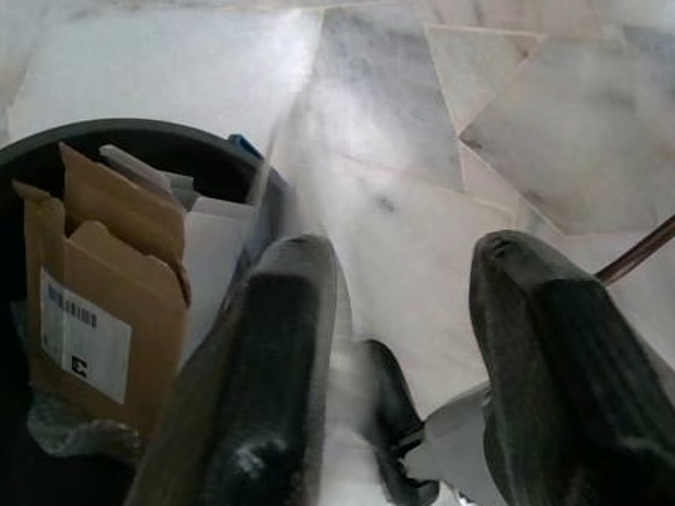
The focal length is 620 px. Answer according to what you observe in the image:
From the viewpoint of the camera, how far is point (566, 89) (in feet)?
2.902

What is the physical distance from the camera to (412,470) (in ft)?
2.062

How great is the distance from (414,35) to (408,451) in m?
0.538

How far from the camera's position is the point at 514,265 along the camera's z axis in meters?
0.082

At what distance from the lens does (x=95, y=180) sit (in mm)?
394

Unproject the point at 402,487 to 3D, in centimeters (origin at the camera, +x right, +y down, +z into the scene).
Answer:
(7.0, 24.8, 66.5)

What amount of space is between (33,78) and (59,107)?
0.139 feet

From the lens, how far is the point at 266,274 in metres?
0.077

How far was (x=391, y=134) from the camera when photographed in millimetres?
786

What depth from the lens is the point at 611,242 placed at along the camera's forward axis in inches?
33.81

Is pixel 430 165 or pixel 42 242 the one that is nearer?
pixel 42 242

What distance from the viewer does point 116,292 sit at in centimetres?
42.4

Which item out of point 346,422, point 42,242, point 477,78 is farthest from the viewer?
point 477,78

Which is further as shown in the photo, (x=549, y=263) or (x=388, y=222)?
(x=388, y=222)

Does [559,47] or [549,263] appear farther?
[559,47]

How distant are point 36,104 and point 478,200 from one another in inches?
21.48

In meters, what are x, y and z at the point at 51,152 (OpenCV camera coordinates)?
(-0.189, -0.067, 0.407)

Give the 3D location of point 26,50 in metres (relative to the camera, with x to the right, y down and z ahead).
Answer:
(-0.350, -0.229, 0.682)

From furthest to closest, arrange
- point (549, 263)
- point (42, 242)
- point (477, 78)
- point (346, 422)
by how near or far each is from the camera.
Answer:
point (477, 78)
point (346, 422)
point (42, 242)
point (549, 263)

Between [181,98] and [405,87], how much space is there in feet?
0.956

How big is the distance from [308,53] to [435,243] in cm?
29.4

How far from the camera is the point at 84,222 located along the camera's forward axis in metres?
0.410

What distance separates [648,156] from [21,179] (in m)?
0.854
